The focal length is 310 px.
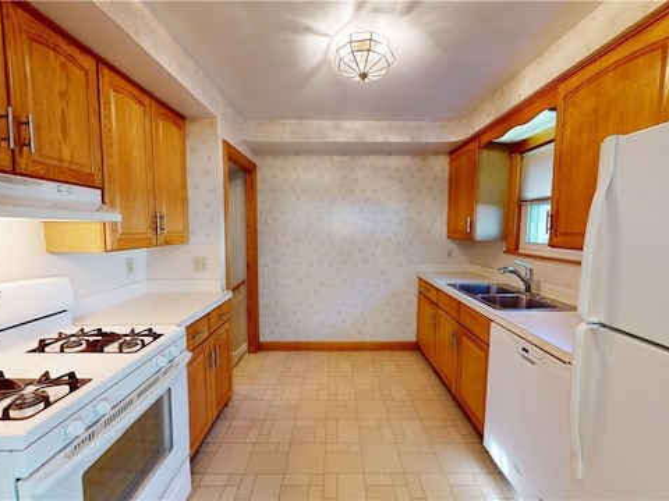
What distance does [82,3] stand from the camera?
116 centimetres

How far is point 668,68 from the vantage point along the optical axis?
3.84 ft

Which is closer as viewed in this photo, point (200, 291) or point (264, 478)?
point (264, 478)

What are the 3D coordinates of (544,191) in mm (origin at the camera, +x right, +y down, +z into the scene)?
(1612, -456, 2414)

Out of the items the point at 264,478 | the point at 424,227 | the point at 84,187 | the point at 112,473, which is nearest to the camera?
the point at 112,473

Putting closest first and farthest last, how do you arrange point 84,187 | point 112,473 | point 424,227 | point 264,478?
point 112,473 < point 84,187 < point 264,478 < point 424,227

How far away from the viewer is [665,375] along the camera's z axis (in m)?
0.68

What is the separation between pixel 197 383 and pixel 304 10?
2038 mm

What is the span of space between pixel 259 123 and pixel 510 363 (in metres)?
2.75

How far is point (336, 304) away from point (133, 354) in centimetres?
244

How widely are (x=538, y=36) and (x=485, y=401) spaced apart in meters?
2.08

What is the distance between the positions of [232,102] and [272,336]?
239cm

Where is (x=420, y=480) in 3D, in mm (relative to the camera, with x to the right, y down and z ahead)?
(472, 1273, 1735)

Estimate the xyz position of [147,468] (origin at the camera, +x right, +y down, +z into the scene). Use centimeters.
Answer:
(-78, 91, 131)

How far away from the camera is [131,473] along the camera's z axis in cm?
122

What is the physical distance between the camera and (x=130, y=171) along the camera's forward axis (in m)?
1.72

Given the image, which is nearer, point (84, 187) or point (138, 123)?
point (84, 187)

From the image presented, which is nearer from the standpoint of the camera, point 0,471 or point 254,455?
point 0,471

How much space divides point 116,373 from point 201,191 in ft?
5.07

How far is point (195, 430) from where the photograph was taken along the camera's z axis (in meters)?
1.82

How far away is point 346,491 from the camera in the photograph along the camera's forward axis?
1.66 meters

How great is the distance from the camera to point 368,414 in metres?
2.35

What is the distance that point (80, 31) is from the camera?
133 cm
